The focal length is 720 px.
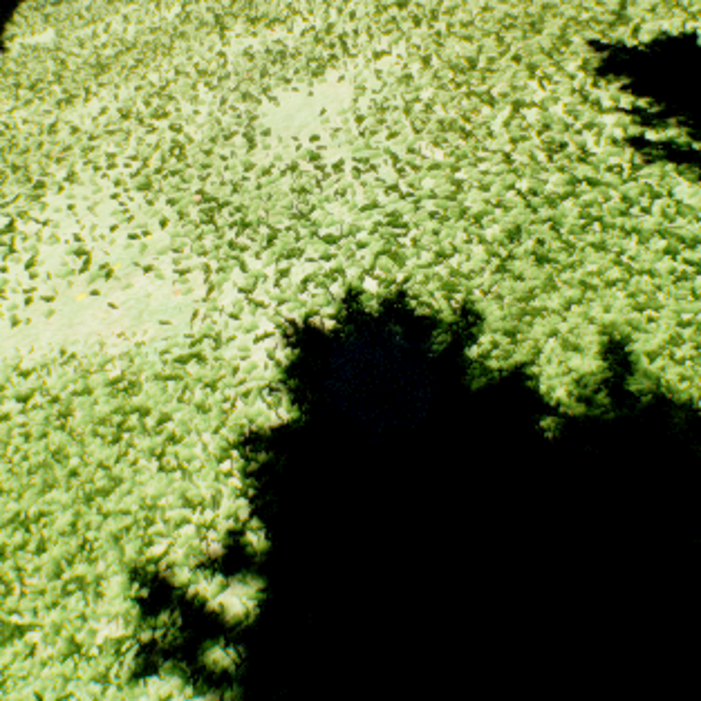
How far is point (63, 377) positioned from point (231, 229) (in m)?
1.86

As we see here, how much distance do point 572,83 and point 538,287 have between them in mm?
3040

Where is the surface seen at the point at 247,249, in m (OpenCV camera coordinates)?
(-0.85, -0.85, 5.82)

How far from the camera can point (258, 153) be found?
7.05 meters

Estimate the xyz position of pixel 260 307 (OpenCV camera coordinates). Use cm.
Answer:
(-67, -35, 533)

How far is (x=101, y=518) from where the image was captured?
4.22 meters

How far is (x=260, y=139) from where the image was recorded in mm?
7168

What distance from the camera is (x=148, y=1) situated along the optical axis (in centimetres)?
1385

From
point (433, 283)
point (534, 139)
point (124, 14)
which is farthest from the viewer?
point (124, 14)

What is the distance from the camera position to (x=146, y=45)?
10.8 meters

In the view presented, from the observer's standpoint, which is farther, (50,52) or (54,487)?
(50,52)

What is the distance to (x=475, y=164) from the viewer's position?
19.9 ft

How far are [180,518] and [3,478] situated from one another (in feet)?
4.20

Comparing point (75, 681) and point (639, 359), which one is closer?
point (75, 681)

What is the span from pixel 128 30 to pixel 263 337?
998cm

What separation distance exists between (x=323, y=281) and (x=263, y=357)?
763 millimetres

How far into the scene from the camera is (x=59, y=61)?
12032mm

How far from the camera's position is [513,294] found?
488 centimetres

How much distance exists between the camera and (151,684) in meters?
3.61

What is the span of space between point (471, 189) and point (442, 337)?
63.9 inches

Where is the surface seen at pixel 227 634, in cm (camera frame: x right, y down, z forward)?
(-59, 130, 366)

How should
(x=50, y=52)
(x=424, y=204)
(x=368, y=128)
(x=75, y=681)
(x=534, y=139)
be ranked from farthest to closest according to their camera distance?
(x=50, y=52)
(x=368, y=128)
(x=534, y=139)
(x=424, y=204)
(x=75, y=681)

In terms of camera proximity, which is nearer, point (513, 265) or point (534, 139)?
point (513, 265)
